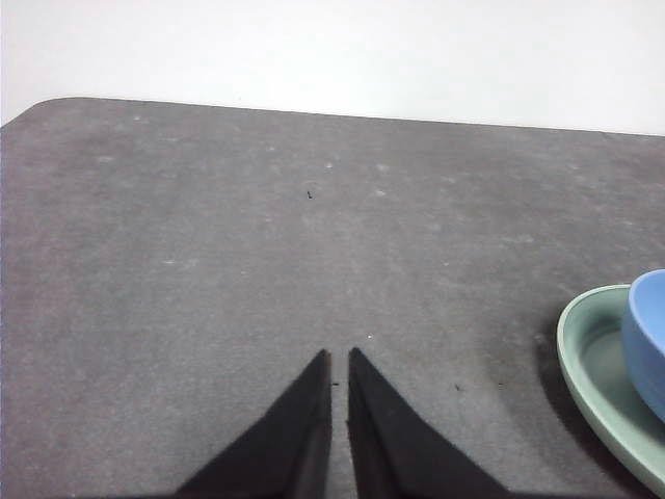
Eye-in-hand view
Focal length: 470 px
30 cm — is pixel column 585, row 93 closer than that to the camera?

No

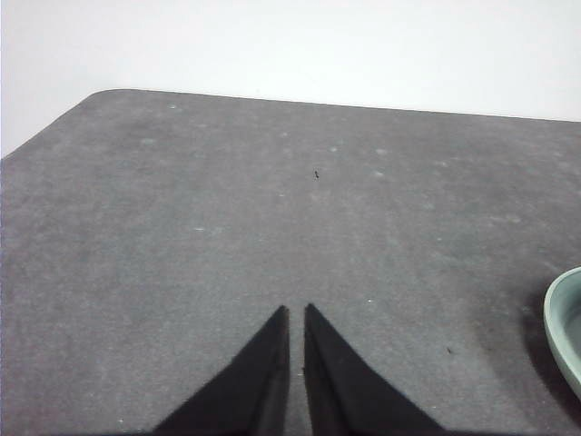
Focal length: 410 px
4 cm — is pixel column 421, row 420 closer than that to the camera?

No

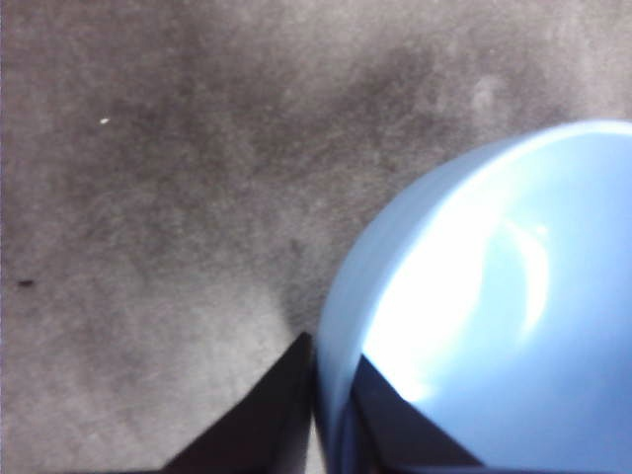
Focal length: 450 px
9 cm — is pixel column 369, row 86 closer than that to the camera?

No

